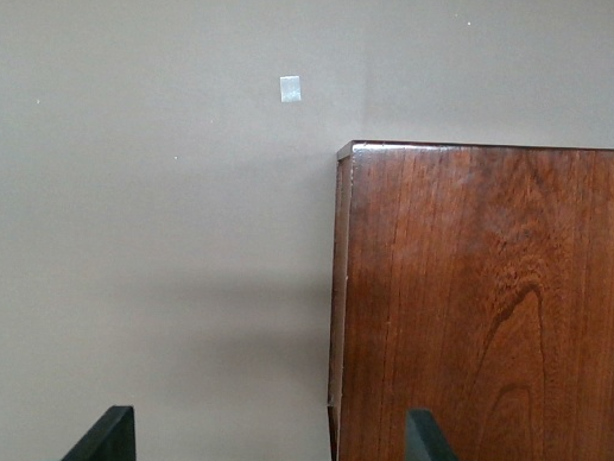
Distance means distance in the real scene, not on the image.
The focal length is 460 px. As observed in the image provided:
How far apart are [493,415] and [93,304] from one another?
0.495 m

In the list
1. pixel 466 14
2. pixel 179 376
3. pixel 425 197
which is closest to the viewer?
pixel 425 197

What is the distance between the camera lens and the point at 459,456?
40.5 cm

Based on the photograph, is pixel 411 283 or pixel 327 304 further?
pixel 327 304

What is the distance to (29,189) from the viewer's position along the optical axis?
1.915 ft

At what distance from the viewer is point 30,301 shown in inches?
23.64

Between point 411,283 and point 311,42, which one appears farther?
point 311,42

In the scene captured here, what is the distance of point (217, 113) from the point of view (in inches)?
22.59

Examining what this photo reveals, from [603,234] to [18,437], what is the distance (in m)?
0.748

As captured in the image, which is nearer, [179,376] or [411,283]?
[411,283]

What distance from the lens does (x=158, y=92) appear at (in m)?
0.570

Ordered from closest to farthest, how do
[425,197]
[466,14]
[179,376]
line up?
[425,197] < [466,14] < [179,376]

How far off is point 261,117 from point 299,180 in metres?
0.091

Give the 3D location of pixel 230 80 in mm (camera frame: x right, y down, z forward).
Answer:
(-94, -184, 569)

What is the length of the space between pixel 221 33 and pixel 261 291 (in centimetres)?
32.4

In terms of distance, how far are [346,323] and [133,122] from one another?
37.7 cm

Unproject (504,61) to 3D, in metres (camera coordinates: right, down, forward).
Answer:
(0.241, -0.206, 0.568)

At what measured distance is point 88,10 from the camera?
559 mm

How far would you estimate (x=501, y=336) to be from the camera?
39.1 cm

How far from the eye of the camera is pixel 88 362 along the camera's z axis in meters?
0.610

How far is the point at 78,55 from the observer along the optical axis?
56.5 cm

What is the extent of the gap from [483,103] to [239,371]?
466 mm

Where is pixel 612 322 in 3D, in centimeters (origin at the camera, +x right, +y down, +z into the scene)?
(26.0, 7.8, 39.0)
